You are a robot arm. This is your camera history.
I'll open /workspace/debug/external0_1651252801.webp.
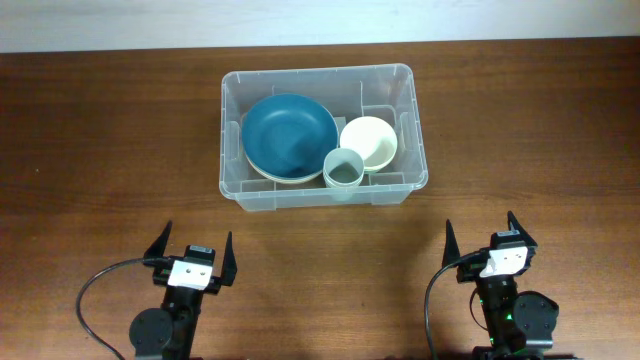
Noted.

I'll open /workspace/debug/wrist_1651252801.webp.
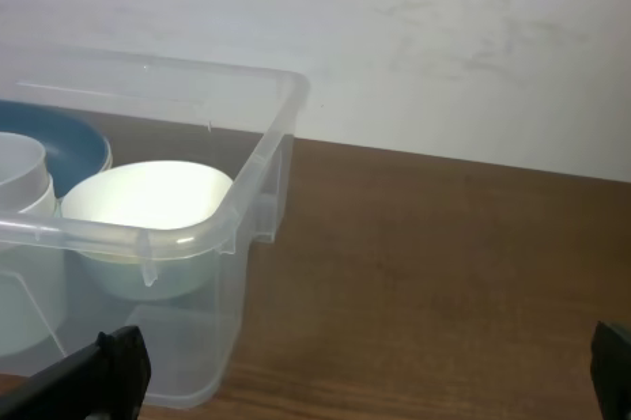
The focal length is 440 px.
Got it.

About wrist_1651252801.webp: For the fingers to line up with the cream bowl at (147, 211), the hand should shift 16.8 centimetres left.
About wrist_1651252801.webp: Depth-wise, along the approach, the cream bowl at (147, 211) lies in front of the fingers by 23.4 centimetres.
